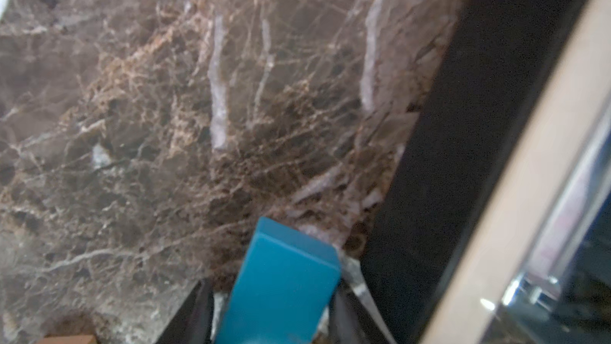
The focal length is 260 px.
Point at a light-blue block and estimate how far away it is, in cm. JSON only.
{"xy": [290, 268], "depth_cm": 8.0}
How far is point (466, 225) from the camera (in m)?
0.055
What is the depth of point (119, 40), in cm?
9.1
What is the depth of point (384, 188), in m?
0.091
